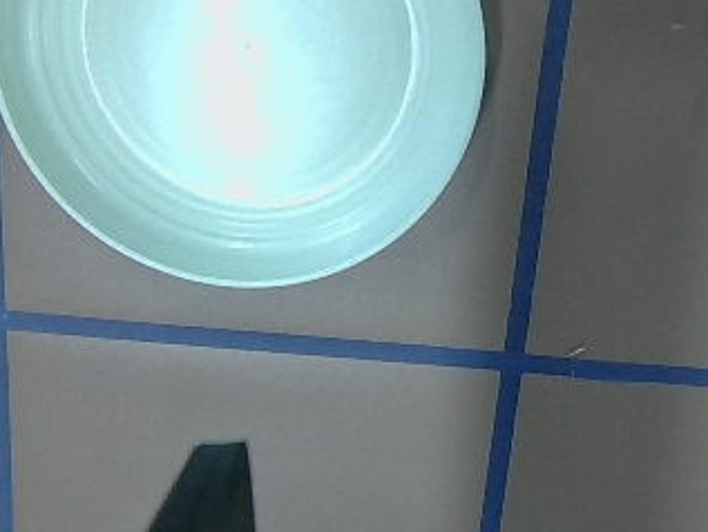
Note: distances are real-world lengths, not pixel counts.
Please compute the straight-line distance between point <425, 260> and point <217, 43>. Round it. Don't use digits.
five inches
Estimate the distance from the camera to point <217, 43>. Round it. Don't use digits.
seventeen inches
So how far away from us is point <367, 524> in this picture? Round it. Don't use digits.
twenty-one inches
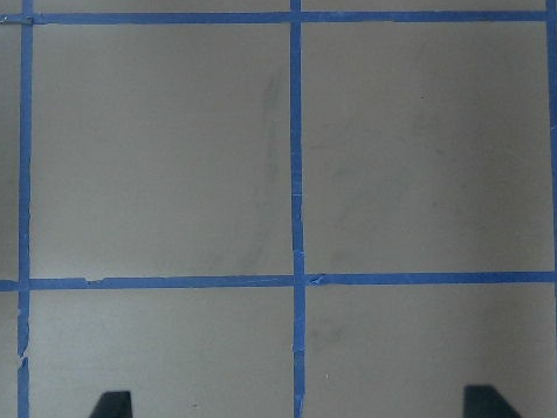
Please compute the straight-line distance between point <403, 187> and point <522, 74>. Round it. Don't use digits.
six inches
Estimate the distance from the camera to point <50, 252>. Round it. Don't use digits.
nineteen inches
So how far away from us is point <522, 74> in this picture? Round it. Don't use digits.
twenty inches
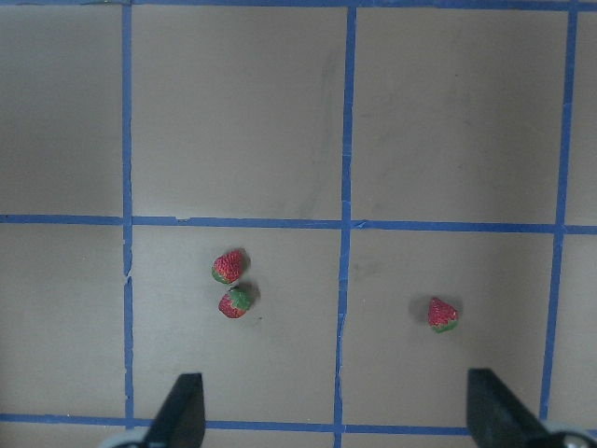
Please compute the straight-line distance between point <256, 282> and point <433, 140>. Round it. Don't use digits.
ten inches
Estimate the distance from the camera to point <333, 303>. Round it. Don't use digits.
nineteen inches
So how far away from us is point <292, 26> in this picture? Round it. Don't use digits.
eighteen inches
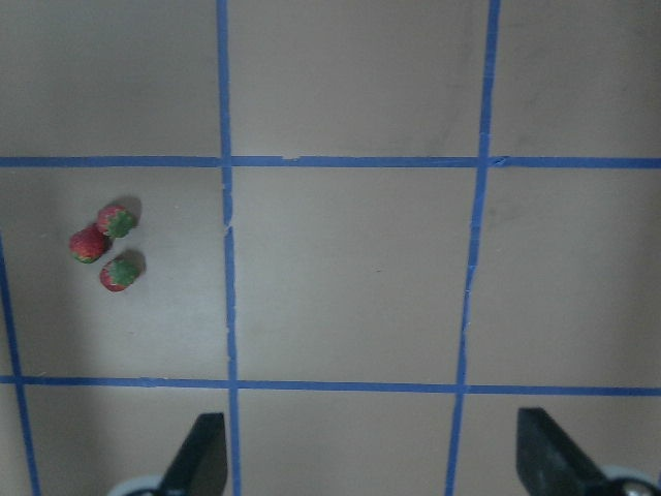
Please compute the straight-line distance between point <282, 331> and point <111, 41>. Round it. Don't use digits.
thirteen inches
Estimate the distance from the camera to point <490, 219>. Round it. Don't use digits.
eighteen inches
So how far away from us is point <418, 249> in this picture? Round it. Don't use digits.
nineteen inches
